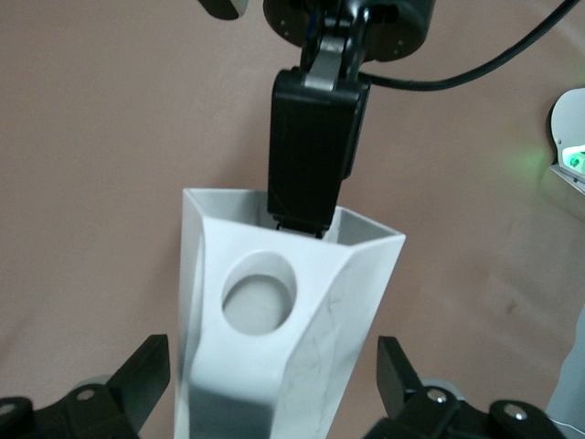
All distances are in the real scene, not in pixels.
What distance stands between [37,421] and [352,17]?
0.193 metres

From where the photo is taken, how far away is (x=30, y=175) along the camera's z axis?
18.33 inches

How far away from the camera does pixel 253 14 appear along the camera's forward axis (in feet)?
1.773

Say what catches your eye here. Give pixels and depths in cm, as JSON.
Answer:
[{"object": "cup", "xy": [284, 339], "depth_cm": 13.2}]

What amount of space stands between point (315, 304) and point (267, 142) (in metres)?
0.437

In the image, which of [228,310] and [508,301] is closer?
[228,310]

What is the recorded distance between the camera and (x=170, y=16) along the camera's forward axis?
512 mm

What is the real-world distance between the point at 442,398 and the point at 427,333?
544mm

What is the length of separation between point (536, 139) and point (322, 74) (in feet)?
2.228

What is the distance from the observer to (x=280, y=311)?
0.142 m

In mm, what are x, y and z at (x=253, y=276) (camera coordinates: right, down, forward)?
(-17, 22, 145)

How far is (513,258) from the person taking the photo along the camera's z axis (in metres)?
0.643

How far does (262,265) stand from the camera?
14.5cm

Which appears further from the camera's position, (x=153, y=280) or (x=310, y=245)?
(x=153, y=280)

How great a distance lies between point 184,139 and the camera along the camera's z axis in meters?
0.513

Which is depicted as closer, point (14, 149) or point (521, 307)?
point (14, 149)

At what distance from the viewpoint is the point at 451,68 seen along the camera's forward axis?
2.040ft

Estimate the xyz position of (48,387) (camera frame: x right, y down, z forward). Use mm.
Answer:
(-326, 217, 465)
